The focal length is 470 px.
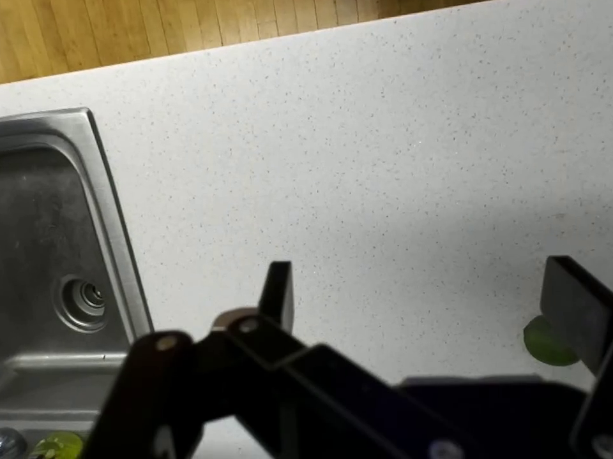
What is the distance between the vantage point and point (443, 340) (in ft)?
1.90

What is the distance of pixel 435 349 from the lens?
58.6 centimetres

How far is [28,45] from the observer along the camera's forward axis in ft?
5.93

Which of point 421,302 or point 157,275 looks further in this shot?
point 157,275

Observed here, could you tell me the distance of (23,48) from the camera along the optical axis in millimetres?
1817

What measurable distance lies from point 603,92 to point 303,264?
37.9cm

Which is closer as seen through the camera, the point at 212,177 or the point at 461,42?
the point at 461,42

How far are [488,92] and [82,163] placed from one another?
50.3 cm

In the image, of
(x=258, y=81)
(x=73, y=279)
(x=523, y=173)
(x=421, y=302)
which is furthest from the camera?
(x=73, y=279)

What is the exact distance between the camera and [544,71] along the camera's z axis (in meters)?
0.46

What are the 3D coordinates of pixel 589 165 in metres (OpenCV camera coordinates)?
(0.300, -0.068, 0.480)

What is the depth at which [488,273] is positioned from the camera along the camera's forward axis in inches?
21.25

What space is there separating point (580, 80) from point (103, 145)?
0.56 m

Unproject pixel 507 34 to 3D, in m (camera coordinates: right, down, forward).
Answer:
(0.203, -0.198, 0.460)

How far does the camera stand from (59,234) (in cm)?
80.9

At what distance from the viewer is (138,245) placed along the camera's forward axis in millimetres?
635

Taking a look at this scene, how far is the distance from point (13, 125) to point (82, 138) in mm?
101

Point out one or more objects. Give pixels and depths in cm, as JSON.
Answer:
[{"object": "steel sink", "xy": [121, 254], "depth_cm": 64.4}]
